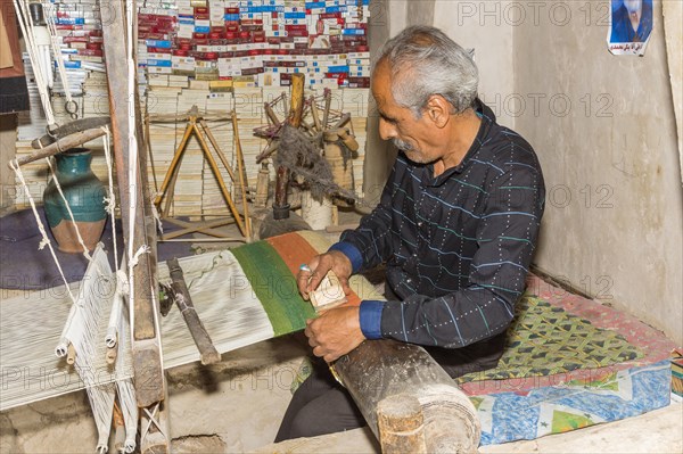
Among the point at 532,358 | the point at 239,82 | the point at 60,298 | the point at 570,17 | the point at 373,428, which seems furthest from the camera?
the point at 239,82

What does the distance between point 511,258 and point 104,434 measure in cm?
130

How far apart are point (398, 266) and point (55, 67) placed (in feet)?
14.0

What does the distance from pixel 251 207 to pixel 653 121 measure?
12.2ft

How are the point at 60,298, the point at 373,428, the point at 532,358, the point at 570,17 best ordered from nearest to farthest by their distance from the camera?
the point at 373,428 → the point at 60,298 → the point at 532,358 → the point at 570,17

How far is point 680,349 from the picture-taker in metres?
3.18

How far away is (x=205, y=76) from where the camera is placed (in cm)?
654

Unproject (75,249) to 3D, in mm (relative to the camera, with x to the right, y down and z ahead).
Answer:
(-1870, 160, 5121)

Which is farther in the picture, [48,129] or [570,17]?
[570,17]

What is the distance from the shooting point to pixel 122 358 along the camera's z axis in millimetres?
2072

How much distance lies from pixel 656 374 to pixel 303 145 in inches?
134

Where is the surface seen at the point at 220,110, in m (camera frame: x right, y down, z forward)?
(-1.09, -1.04, 6.53)

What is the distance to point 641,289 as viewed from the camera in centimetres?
345

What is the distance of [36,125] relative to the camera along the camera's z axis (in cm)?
611

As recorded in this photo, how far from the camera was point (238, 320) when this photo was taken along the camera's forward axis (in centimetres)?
252

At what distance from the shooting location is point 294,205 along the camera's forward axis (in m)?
6.31

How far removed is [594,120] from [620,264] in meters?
0.75

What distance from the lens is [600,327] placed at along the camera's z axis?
3498mm

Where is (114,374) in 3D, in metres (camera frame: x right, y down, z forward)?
(-0.63, 0.41, 2.02)

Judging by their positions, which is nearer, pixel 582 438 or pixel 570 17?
pixel 582 438

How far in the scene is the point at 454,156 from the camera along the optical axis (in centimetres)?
255

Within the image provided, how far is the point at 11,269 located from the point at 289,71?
3.06 metres

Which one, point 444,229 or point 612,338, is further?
point 612,338
